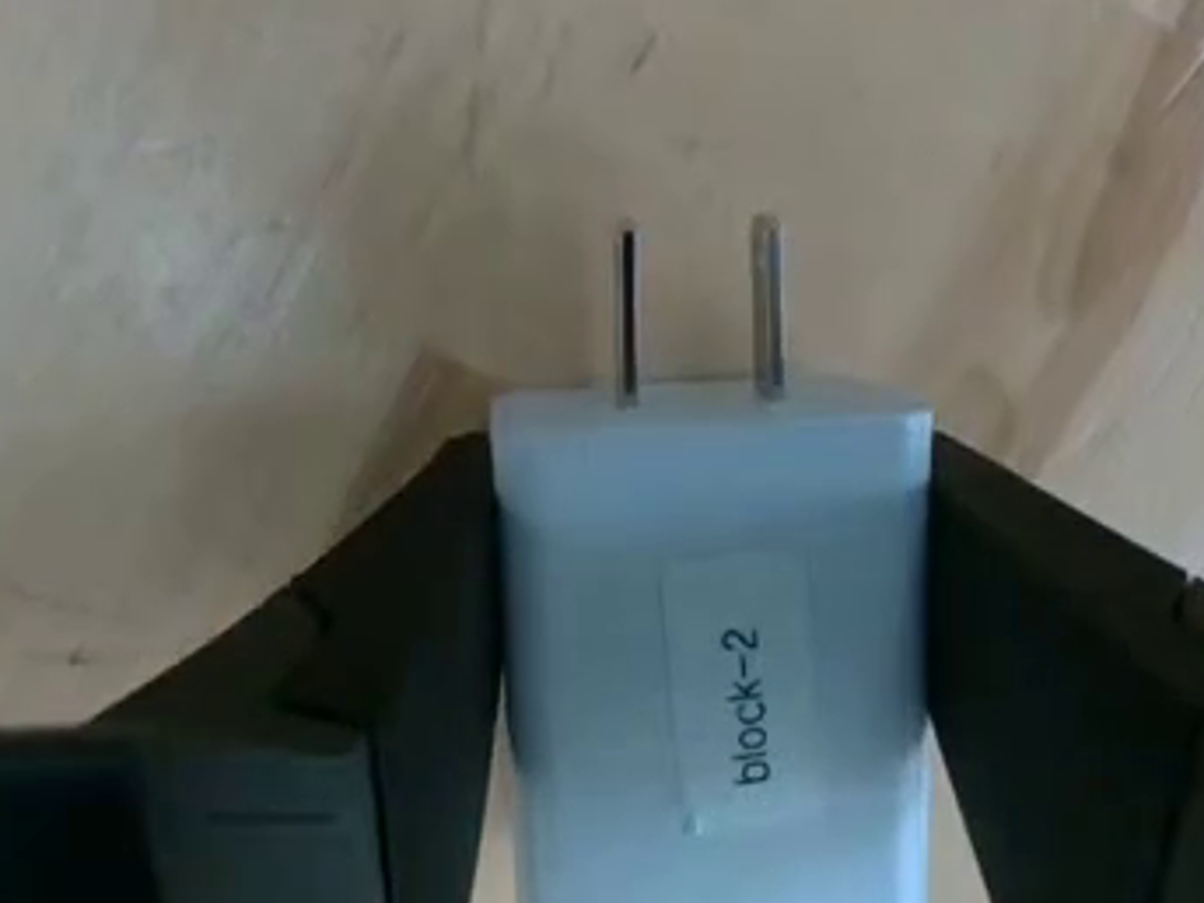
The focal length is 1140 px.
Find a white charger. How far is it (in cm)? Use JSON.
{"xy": [715, 502], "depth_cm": 9.0}
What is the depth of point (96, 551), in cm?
10.2
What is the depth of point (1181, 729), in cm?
6.1
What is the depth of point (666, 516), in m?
0.090
